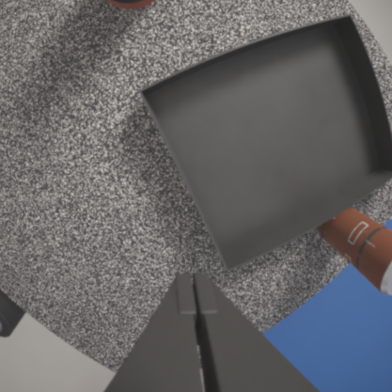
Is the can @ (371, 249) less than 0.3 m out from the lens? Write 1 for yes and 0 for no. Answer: 1
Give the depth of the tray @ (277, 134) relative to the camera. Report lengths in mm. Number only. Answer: 246
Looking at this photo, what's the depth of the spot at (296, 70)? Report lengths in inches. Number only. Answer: 8.9
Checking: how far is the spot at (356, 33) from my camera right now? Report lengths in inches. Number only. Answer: 7.5
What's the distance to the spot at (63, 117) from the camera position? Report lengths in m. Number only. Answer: 0.221
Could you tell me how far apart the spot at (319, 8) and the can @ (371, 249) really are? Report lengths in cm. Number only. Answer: 27.2
